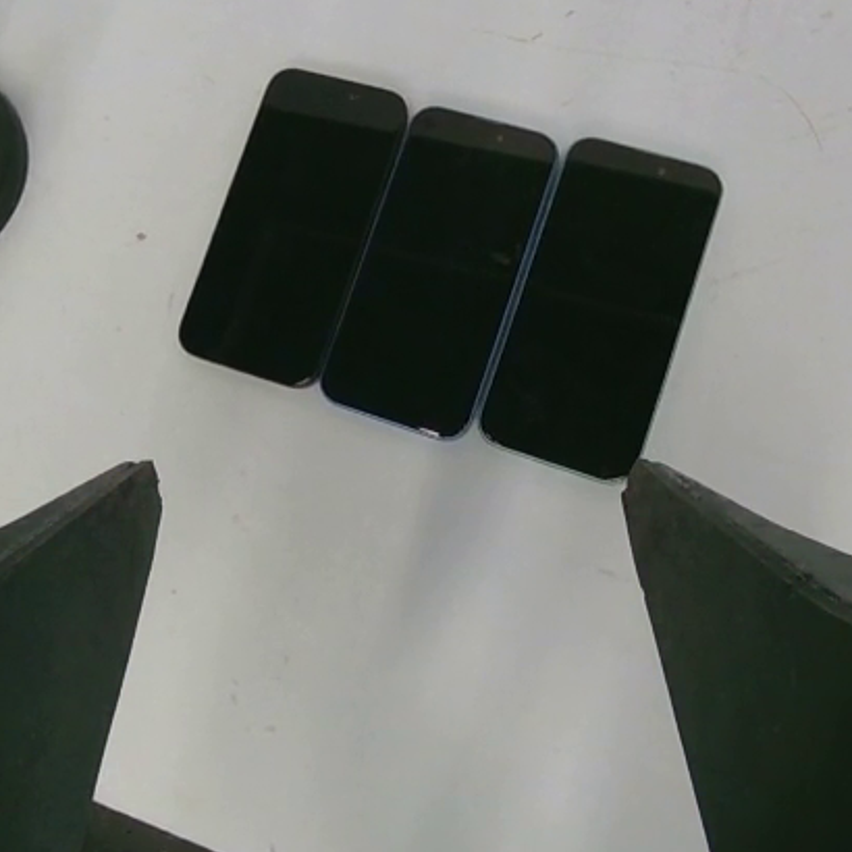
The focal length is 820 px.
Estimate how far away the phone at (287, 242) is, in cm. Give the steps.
Actual size ≈ 14.6 cm
Edges: (242, 370), (345, 82)
Apparent size = √((345 - 242)² + (370 - 82)²) = 306 px
Depth = focal length · actual size / apparent size = 820 · 14.6 / 306 = 39.1 cm
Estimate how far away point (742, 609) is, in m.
0.101
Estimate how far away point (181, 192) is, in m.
0.398
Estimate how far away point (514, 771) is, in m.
0.336
